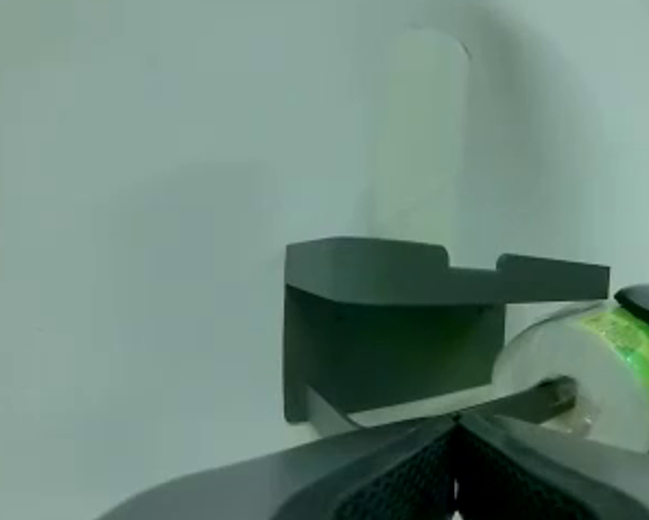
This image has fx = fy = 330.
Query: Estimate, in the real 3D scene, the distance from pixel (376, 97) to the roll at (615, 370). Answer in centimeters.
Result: Pixel (376, 97) and the roll at (615, 370) sit about 21.1 centimeters from each other.
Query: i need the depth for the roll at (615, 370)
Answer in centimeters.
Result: The roll at (615, 370) appears at a camera distance of 10.8 centimeters.
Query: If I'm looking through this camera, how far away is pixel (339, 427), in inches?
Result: The distance between the lens and pixel (339, 427) is 5.7 inches.
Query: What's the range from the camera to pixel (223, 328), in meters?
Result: Relative to the camera, pixel (223, 328) sits at a depth of 0.178 meters.
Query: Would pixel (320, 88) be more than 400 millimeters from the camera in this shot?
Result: no
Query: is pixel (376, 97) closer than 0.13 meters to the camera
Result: no
